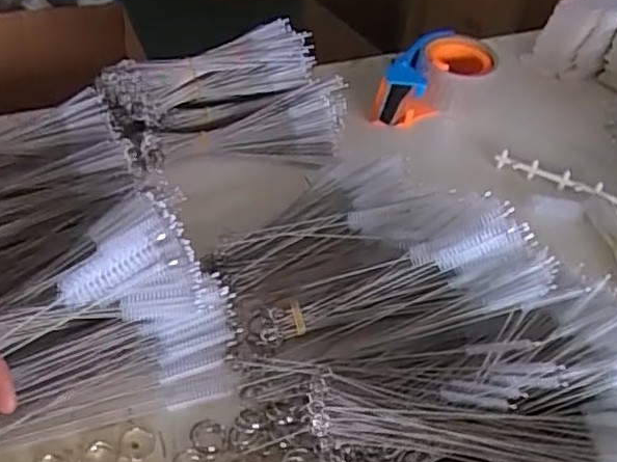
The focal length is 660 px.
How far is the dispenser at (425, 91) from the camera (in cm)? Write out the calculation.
Opposite edges: (373, 121), (484, 42)
True size ≈ 15.6 cm
Size in the image = √((484 − 373)² + (121 − 42)²) = 136 px
Distance from the camera = focal length × true size ÷ size in the image = 660 × 15.6 ÷ 136 = 75.7 cm
